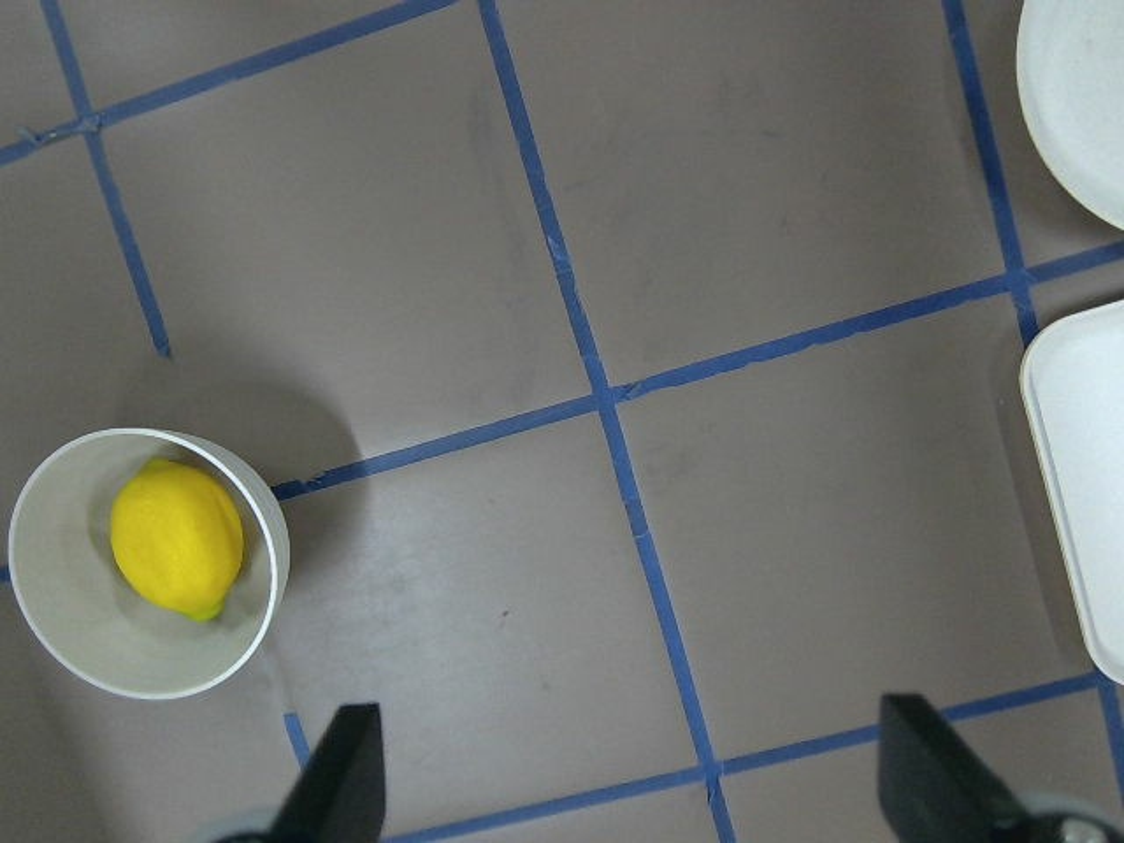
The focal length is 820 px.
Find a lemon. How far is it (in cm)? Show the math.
Position in the image: (178, 536)
Edges: (112, 502), (243, 570)
Size in pixels = sqrt((243 - 112)^2 + (570 - 502)^2) = 148 px
Actual size: about 7.8 cm
Distance = focal length * actual size / size in pixels = 820 * 7.8 / 148 = 43.2 cm
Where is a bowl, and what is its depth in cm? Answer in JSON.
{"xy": [71, 641], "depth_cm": 45.2}
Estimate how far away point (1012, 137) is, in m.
0.434
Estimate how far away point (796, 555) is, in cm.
47.6
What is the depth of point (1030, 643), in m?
0.474
